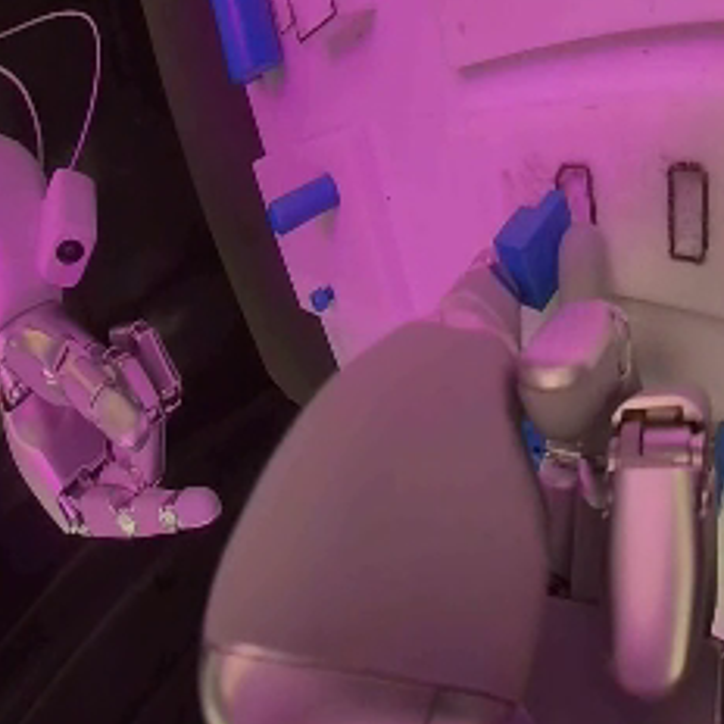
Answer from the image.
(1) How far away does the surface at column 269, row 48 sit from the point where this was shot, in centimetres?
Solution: 22.3 centimetres
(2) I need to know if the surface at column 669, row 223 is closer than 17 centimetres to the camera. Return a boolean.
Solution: true
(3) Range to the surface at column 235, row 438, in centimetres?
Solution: 105.9 centimetres
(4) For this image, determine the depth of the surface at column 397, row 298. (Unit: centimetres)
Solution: 24.1 centimetres
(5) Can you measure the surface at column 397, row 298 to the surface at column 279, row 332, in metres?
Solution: 0.314 metres
